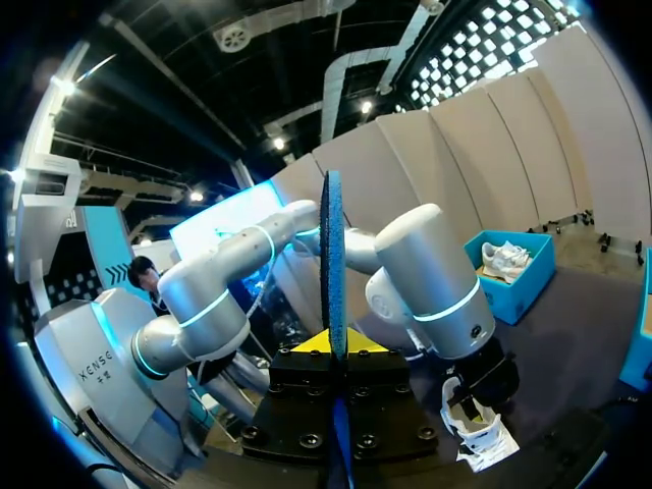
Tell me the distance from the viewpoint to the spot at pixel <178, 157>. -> 361.2 cm
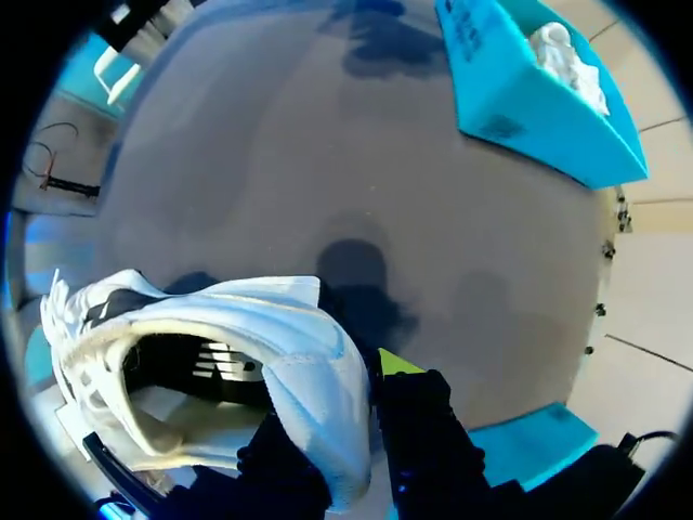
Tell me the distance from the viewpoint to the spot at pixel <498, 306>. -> 23.5 cm
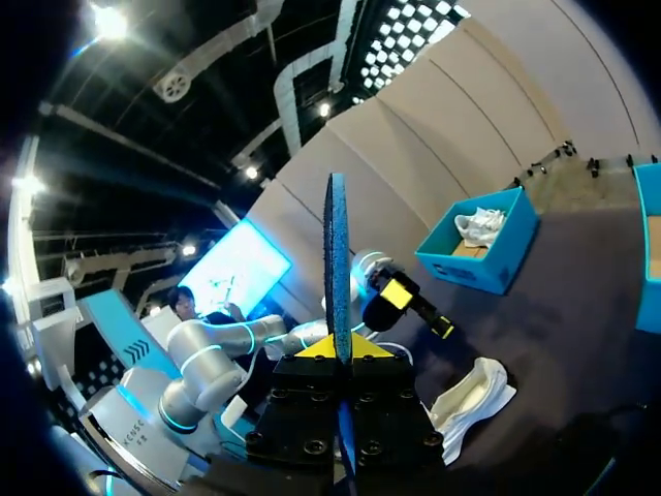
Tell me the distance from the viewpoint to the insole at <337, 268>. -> 9.4 cm
